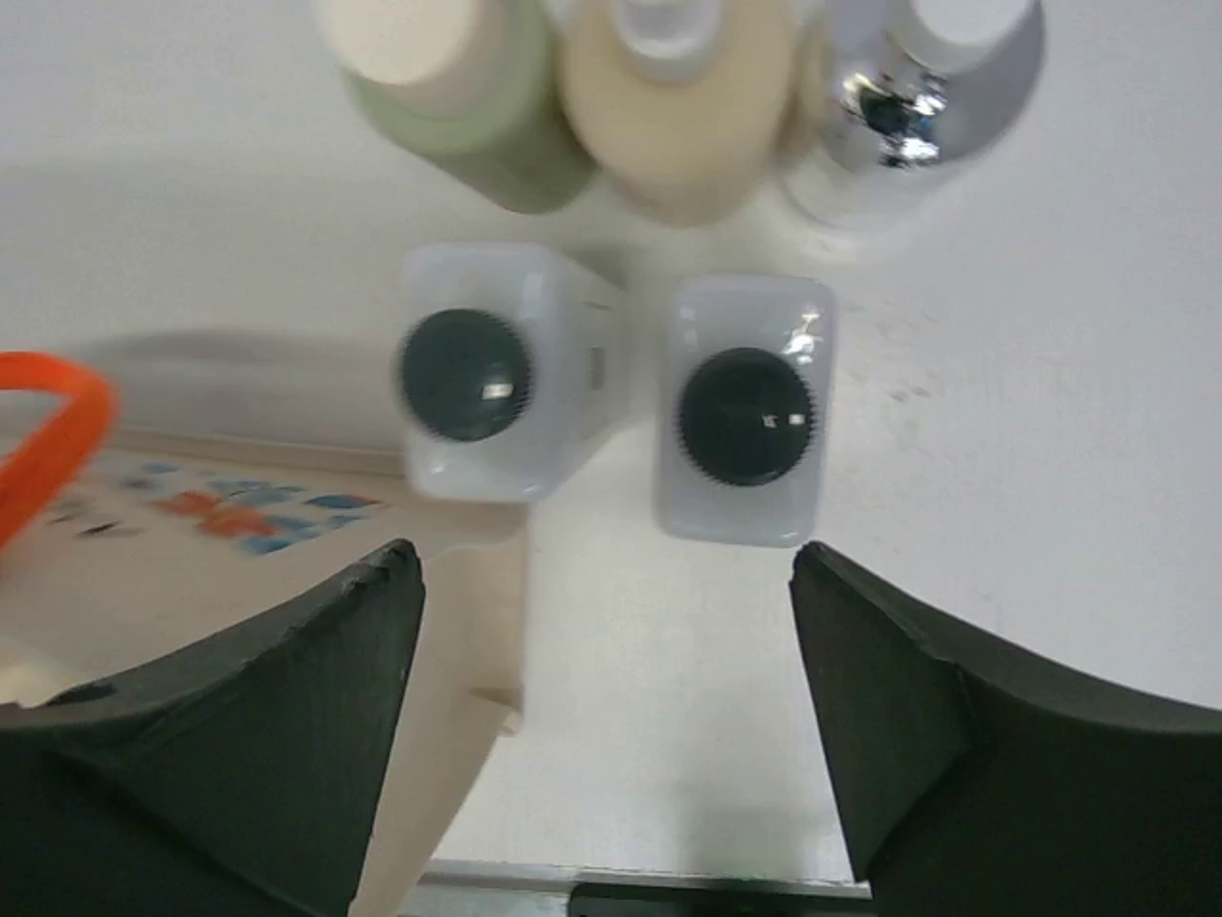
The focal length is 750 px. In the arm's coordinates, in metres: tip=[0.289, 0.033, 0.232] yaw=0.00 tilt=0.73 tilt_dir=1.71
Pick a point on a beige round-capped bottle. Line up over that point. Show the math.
Beige round-capped bottle: at (459, 96)
Going straight down, the gripper lands at: (665, 427)
Error right in the picture ≈ -0.057 m
Error up in the picture ≈ 0.115 m
Picture right, in the arm's axes = (cos(yaw), sin(yaw)) = (cos(0.00), sin(0.00)) = (1.000, 0.000)
Picture up, in the arm's axes = (-sin(yaw), cos(yaw)) = (0.000, 1.000)
Move = error right * picture right + error up * picture up = -0.057 * (1.000, 0.000) + 0.115 * (0.000, 1.000) = (-0.057, 0.115) m
Goal = tip + move = (0.289, 0.033) + (-0.057, 0.115) = (0.232, 0.148) m
Distance to move = sqrt((-0.057)^2 + 0.115^2) = 0.128 m
Lined up before moving (within 0.02 m)? 0.128 >= 0.02, so no
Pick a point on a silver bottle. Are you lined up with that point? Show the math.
Silver bottle: at (917, 96)
Going straight down, the gripper lands at: (665, 427)
Error right in the picture ≈ 0.077 m
Error up in the picture ≈ 0.111 m
Picture right, in the arm's axes = (cos(yaw), sin(yaw)) = (cos(0.00), sin(0.00)) = (1.000, 0.000)
Picture up, in the arm's axes = (-sin(yaw), cos(yaw)) = (0.000, 1.000)
Move = error right * picture right + error up * picture up = 0.077 * (1.000, 0.000) + 0.111 * (0.000, 1.000) = (0.077, 0.111) m
Goal = tip + move = (0.289, 0.033) + (0.077, 0.111) = (0.366, 0.144) m
Distance to move = sqrt(0.077^2 + 0.111^2) = 0.135 m
Lined up (within 0.02 m)? 0.135 >= 0.02, so no
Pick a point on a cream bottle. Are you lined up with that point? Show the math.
Cream bottle: at (673, 106)
Going straight down, the gripper lands at: (665, 427)
Error right in the picture ≈ 0.008 m
Error up in the picture ≈ 0.113 m
Picture right, in the arm's axes = (cos(yaw), sin(yaw)) = (cos(0.00), sin(0.00)) = (1.000, 0.000)
Picture up, in the arm's axes = (-sin(yaw), cos(yaw)) = (0.000, 1.000)
Move = error right * picture right + error up * picture up = 0.008 * (1.000, 0.000) + 0.113 * (0.000, 1.000) = (0.008, 0.113) m
Goal = tip + move = (0.289, 0.033) + (0.008, 0.113) = (0.297, 0.146) m
Distance to move = sqrt(0.008^2 + 0.113^2) = 0.113 m
Lined up (within 0.02 m)? 0.113 >= 0.02, so no
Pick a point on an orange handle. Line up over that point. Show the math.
Orange handle: at (75, 415)
Going straight down, the gripper lands at: (665, 427)
Error right in the picture ≈ -0.183 m
Error up in the picture ≈ 0.018 m
Picture right, in the arm's axes = (cos(yaw), sin(yaw)) = (cos(0.00), sin(0.00)) = (1.000, 0.000)
Picture up, in the arm's axes = (-sin(yaw), cos(yaw)) = (0.000, 1.000)
Move = error right * picture right + error up * picture up = -0.183 * (1.000, 0.000) + 0.018 * (0.000, 1.000) = (-0.183, 0.018) m
Goal = tip + move = (0.289, 0.033) + (-0.183, 0.018) = (0.106, 0.051) m
Distance to move = sqrt((-0.183)^2 + 0.018^2) = 0.184 m
Lined up before moving (within 0.02 m)? 0.184 >= 0.02, so no
